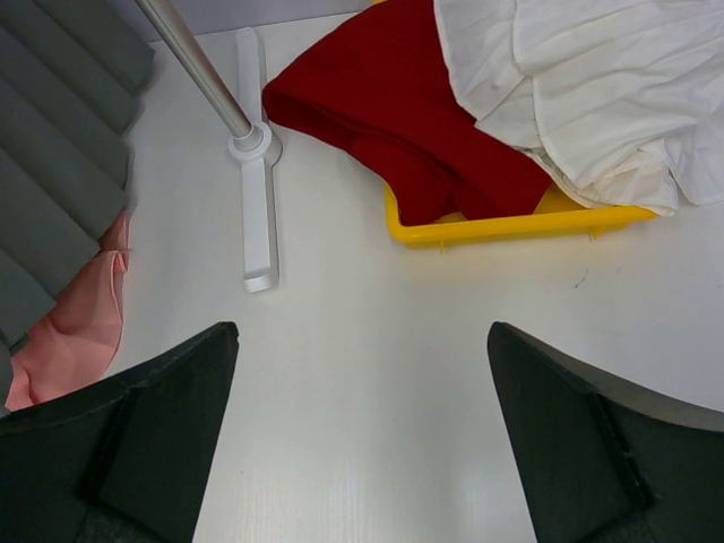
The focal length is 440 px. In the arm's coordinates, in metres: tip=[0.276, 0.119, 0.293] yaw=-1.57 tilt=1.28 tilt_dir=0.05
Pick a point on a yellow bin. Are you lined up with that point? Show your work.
Yellow bin: pixel (509, 226)
Going straight down, the gripper lands at: (418, 415)
Offset right in the image ≈ 0.094 m
Offset up in the image ≈ 0.151 m
Image right, in the arm's axes = (cos(yaw), sin(yaw)) = (cos(-1.57), sin(-1.57)) = (0.001, -1.000)
Image up, in the arm's axes = (-sin(yaw), cos(yaw)) = (1.000, 0.001)
Move = offset right × image right + offset up × image up = 0.094 × (0.001, -1.000) + 0.151 × (1.000, 0.001) = (0.151, -0.094) m
Target = tip + move = (0.276, 0.119) + (0.151, -0.094) = (0.427, 0.025) m
Length of the move = √(0.151² + (-0.094)²) = 0.178 m
Lined up (within 0.02 m)? 0.178 ≥ 0.02, so no
